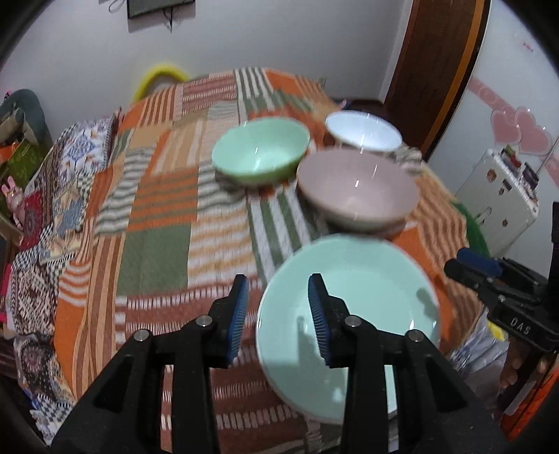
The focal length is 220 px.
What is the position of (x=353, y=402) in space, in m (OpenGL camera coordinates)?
(0.019, -0.046, -0.040)

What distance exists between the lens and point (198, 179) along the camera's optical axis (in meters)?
0.321

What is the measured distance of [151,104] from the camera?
531mm

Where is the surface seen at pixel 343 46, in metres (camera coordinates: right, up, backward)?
(0.533, 1.510, -1.278)

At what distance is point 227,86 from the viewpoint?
0.563 metres

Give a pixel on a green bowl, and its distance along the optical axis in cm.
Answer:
[260,150], 34.2 cm

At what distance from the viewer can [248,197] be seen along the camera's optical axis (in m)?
0.290

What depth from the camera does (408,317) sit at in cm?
18.5

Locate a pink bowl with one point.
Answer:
(356, 190)

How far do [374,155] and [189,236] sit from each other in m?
0.285

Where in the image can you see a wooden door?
(433,70)

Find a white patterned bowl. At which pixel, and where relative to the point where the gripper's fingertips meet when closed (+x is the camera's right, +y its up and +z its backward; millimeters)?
(363, 131), offset (169, 225, -251)

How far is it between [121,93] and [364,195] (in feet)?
4.938

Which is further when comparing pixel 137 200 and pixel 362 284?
pixel 137 200

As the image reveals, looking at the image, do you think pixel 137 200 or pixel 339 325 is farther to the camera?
pixel 137 200

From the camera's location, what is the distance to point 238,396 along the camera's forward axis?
15.0cm

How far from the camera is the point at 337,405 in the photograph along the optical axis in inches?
5.29

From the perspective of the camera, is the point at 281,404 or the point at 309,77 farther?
the point at 309,77

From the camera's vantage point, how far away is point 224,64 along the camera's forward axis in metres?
1.105

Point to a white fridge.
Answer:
[496, 199]

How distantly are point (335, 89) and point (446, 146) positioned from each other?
1154mm

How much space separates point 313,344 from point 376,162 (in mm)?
256
